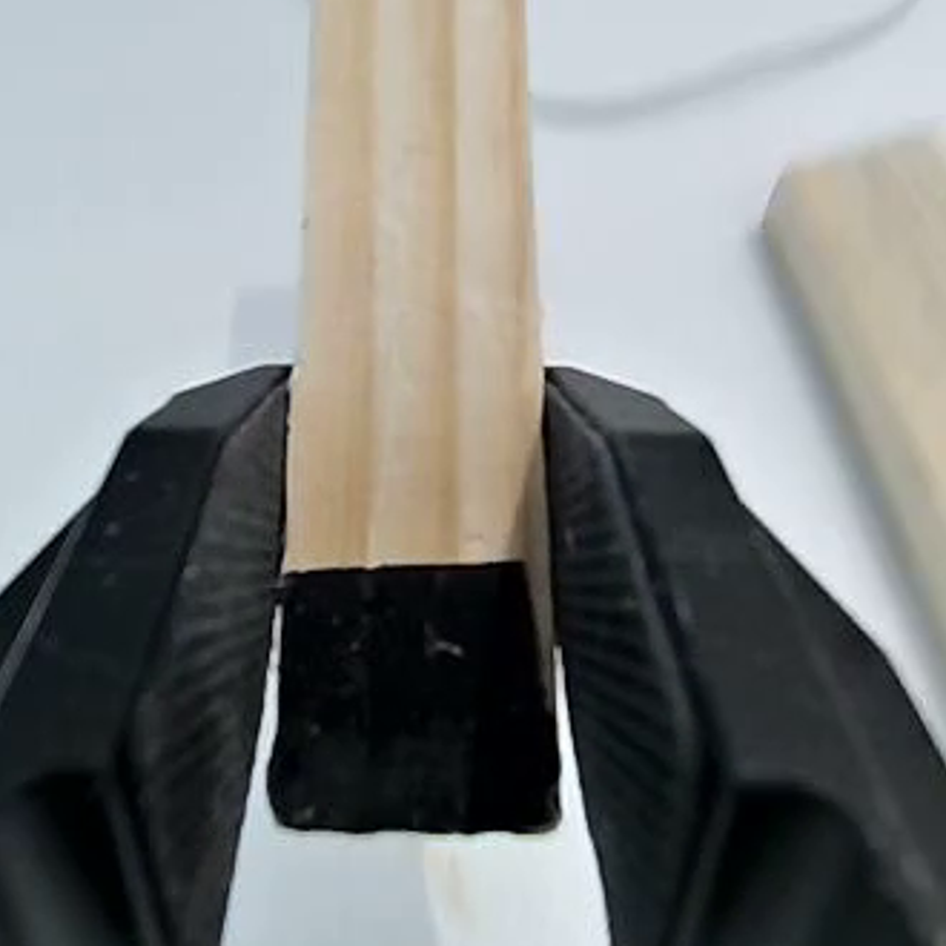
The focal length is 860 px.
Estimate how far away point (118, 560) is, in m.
0.064
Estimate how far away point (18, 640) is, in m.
0.060
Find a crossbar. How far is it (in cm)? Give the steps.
Pixel: (417, 144)
Endpoints: (305, 245), (534, 245)
Size in the image = 534 - 305 = 229 px
Physical size ~ 2.7 cm
Distance = focal length * physical size / size in the image = 860 * 2.7 / 229 = 10.1 cm
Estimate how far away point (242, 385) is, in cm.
9.4
